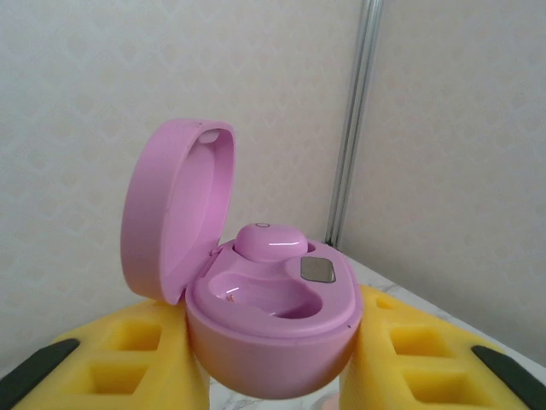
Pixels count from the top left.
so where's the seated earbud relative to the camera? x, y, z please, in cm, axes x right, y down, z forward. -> -0.3, 1.0, 9.1
